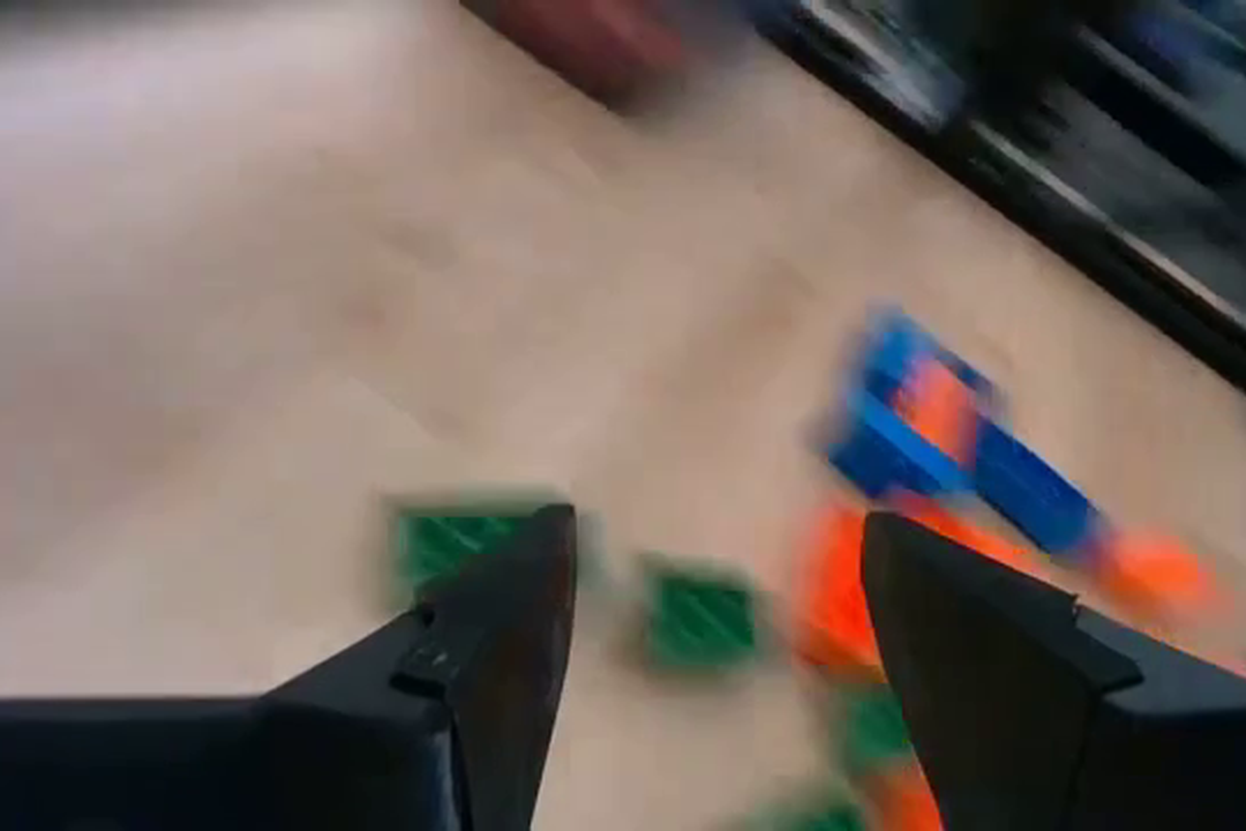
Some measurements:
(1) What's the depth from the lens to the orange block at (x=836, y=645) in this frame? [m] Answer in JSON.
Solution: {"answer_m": 0.284}
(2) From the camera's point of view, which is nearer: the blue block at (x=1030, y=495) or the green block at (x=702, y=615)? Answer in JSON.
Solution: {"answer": "green block"}
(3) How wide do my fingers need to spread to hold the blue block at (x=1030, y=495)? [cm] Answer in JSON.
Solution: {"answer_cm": 3.6}
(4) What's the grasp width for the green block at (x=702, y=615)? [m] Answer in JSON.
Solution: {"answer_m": 0.038}
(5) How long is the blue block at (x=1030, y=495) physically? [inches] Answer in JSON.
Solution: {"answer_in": 2.8}
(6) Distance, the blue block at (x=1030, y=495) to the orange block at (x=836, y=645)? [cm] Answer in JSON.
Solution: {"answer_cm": 16.8}
